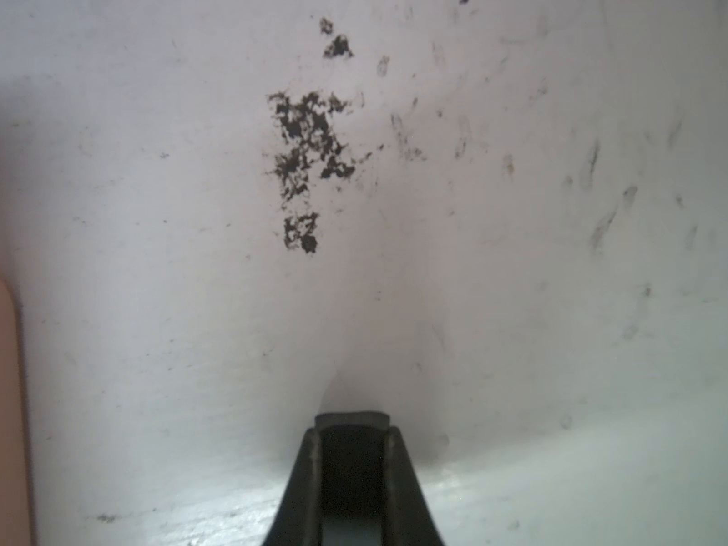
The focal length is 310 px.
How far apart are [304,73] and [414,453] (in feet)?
0.391

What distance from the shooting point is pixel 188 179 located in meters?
0.094

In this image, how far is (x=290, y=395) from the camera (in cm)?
9.9

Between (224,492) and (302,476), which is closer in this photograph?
(302,476)

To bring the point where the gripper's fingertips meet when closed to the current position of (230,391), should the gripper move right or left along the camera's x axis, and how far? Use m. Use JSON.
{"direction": "left", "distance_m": 0.040}

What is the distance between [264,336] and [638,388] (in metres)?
0.123

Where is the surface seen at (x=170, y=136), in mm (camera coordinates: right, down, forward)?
(-60, -40, 93)

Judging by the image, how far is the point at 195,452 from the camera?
97mm

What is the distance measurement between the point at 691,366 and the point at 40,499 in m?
0.212

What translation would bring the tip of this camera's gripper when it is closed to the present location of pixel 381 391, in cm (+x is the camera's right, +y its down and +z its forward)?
(0.9, -1.4, 0.5)

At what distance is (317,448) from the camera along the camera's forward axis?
83 mm

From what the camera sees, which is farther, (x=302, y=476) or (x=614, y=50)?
(x=614, y=50)

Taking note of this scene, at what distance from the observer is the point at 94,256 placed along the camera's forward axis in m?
0.092

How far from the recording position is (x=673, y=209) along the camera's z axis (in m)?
0.102

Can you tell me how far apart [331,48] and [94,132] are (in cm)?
7.7

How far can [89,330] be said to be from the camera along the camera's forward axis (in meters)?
0.092

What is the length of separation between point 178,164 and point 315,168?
43mm

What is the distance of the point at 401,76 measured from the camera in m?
0.096

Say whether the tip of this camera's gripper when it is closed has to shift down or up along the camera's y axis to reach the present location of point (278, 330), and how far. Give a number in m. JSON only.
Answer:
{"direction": "up", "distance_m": 0.033}

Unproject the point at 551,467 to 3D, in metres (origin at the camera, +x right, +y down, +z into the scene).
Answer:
(0.062, 0.060, 0.104)

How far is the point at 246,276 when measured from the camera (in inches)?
3.79

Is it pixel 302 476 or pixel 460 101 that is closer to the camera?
pixel 302 476

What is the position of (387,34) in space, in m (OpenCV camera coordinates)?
(0.007, -0.069, 0.095)

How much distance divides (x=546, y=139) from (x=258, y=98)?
91 millimetres

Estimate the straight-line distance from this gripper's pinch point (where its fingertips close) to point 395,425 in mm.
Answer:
15
